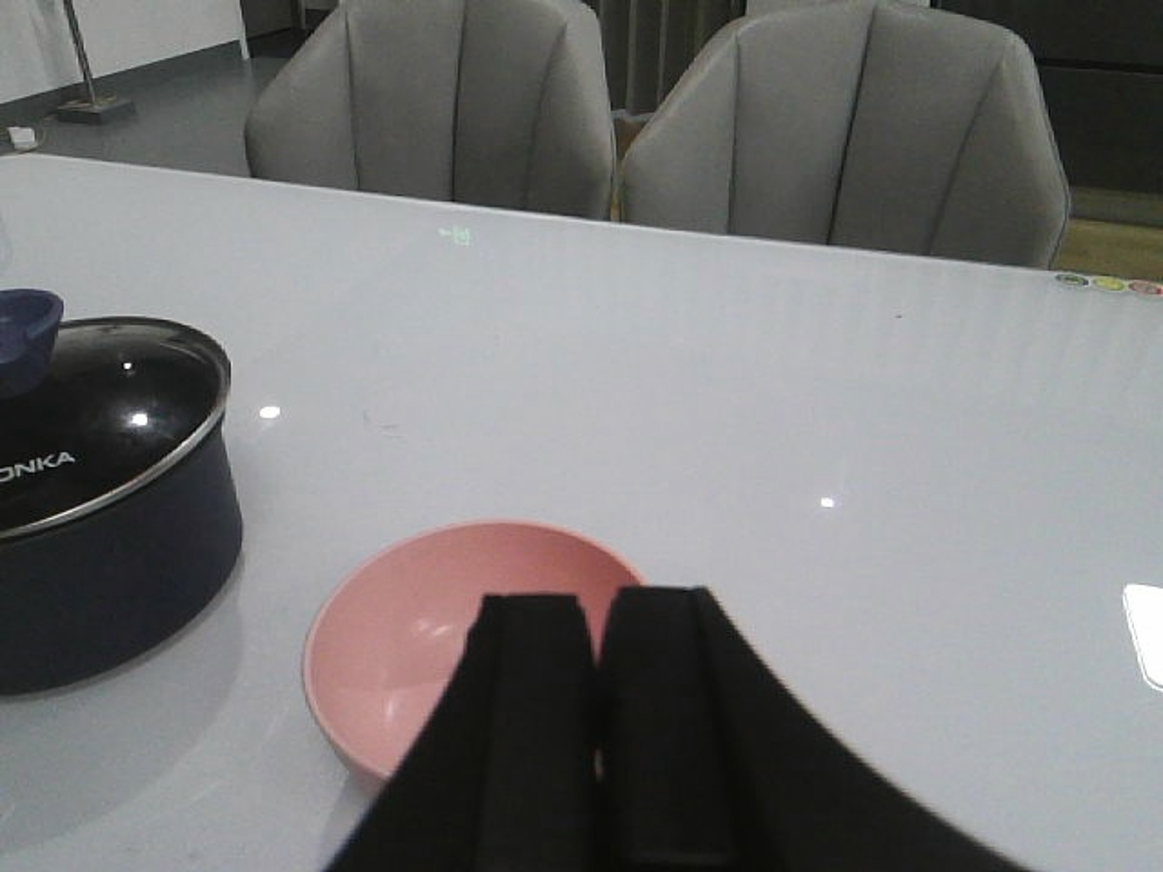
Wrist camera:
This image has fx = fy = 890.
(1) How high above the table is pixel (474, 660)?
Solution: ~0.231 m.
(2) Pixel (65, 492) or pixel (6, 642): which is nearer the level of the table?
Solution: Pixel (6, 642).
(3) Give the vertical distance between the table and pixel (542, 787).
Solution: ~0.237 m.
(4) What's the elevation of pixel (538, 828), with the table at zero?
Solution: ~0.239 m.
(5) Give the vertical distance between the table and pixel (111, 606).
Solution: ~0.040 m.
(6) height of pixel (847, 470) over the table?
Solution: ~0.000 m.
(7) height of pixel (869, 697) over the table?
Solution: ~0.000 m.
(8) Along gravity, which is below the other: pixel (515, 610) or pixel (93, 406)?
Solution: Pixel (93, 406).
